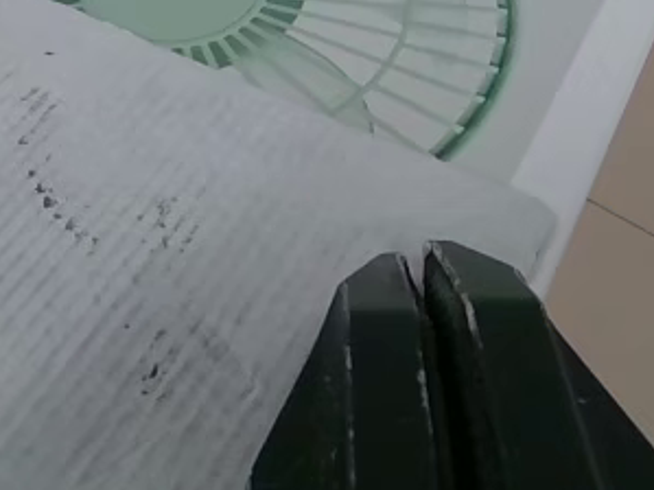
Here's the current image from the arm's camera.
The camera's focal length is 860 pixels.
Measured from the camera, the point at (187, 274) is 10 centimetres away.
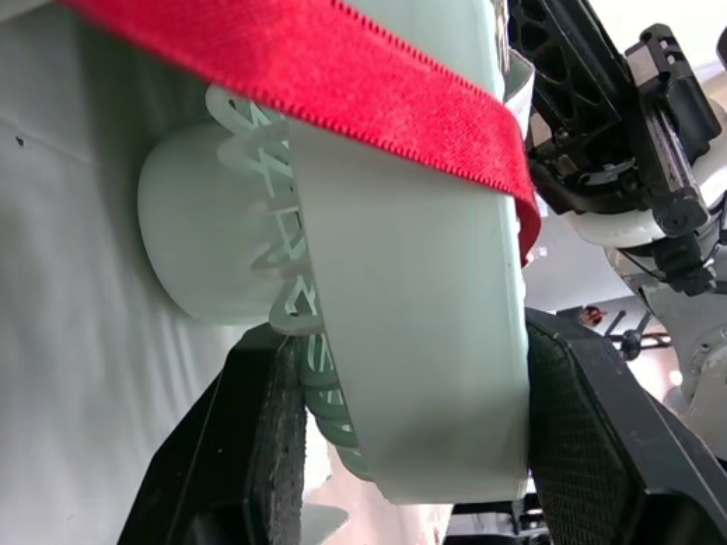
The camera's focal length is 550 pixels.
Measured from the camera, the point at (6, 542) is 9 centimetres away.
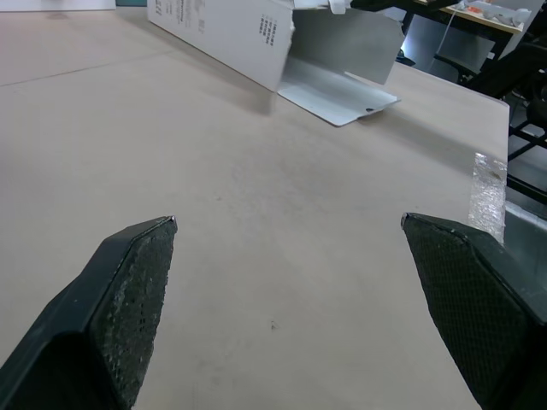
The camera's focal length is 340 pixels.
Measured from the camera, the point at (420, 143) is 36 centimetres away.
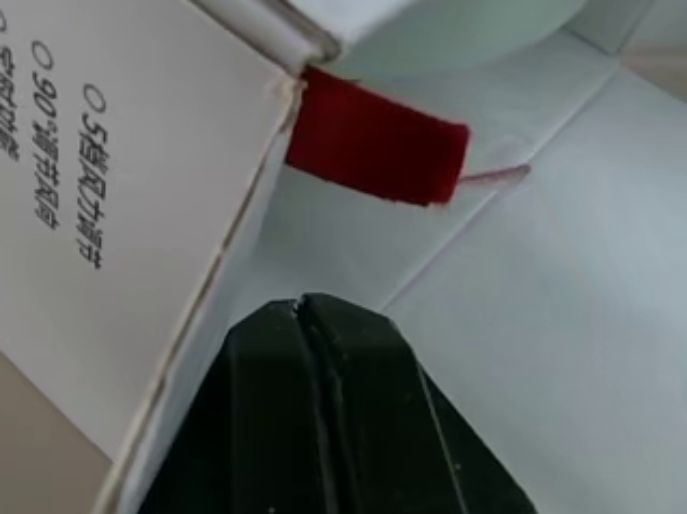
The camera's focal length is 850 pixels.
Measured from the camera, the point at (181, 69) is 6 centimetres away.
